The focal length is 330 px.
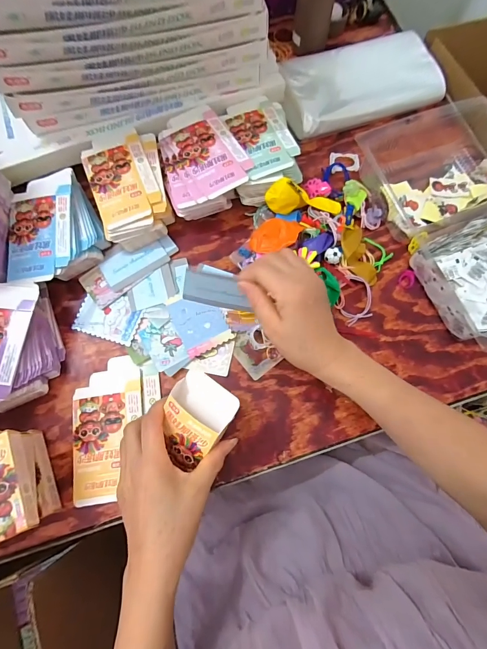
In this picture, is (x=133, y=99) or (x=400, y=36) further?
(x=400, y=36)

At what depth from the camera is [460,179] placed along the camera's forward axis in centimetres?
48.8

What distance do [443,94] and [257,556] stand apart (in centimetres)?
70.9

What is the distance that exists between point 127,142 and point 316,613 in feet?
1.794

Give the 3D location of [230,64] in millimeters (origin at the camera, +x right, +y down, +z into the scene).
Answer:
(-17, -351, 443)

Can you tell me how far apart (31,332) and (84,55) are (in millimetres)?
330

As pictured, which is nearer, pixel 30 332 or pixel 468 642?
pixel 468 642

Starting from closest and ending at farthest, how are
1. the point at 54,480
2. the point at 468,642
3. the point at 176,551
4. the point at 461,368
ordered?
the point at 468,642, the point at 176,551, the point at 54,480, the point at 461,368

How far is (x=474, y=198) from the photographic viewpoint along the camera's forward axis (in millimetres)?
468

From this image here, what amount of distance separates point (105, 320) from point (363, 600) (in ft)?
1.278

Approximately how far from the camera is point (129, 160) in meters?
0.451

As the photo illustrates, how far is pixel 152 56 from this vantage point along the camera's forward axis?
402 millimetres

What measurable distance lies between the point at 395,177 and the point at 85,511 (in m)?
0.615

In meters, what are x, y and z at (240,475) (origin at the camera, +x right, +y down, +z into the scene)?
(-0.003, 0.177, 0.385)

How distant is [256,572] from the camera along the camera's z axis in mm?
348

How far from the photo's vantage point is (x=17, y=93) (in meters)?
0.408

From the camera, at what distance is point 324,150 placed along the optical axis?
0.516 metres

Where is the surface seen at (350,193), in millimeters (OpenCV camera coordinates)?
(153, -187, 468)

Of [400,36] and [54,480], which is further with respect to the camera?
[400,36]

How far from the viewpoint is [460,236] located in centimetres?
42.2

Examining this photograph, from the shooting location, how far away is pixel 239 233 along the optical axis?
47.3 centimetres

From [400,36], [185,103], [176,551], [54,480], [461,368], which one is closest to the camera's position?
[176,551]

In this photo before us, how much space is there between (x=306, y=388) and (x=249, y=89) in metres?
0.453
